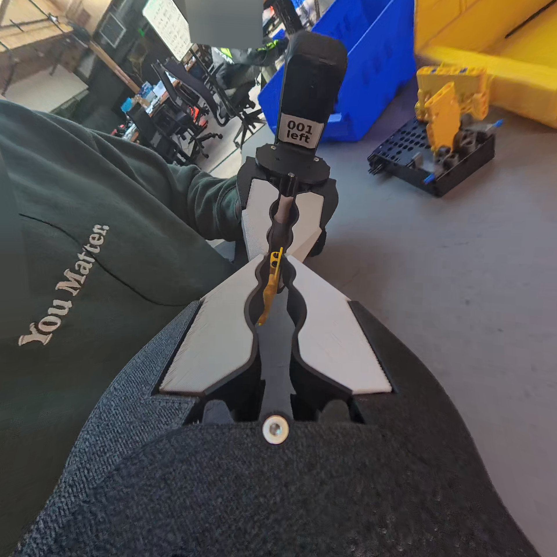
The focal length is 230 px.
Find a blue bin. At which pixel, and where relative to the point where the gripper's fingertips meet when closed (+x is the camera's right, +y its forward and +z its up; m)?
[367, 75], offset (0.117, 0.152, 0.250)

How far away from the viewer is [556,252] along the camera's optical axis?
0.163 metres

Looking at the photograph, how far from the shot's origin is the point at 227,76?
2121 mm

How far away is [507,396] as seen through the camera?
0.144 metres

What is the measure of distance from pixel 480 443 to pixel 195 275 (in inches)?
11.86

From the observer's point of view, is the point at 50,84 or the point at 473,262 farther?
the point at 50,84

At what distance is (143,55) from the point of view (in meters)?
4.740

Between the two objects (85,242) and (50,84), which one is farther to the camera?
(50,84)

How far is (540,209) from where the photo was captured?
7.11 inches

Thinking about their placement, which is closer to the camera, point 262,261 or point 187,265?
point 262,261

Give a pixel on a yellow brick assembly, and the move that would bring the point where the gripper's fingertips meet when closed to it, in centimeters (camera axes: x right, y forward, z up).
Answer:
(446, 102), offset (13.6, 3.7, 12.8)

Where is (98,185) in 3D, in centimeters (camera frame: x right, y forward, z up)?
(-21.1, 27.4, 10.9)

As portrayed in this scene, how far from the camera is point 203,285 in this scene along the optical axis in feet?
1.001

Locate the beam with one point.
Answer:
(269, 289)

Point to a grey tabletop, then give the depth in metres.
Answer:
(452, 301), 0.185 metres

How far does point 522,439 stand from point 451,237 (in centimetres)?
15.0

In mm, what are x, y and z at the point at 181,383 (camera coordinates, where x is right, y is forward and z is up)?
(-27, 65, -29)

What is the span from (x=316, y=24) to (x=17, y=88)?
265.02 inches

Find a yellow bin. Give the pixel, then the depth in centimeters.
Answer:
[497,60], 20.7 centimeters

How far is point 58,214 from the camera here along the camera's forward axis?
0.223m

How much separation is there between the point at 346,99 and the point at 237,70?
2.492 metres

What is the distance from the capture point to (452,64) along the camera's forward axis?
24.2cm
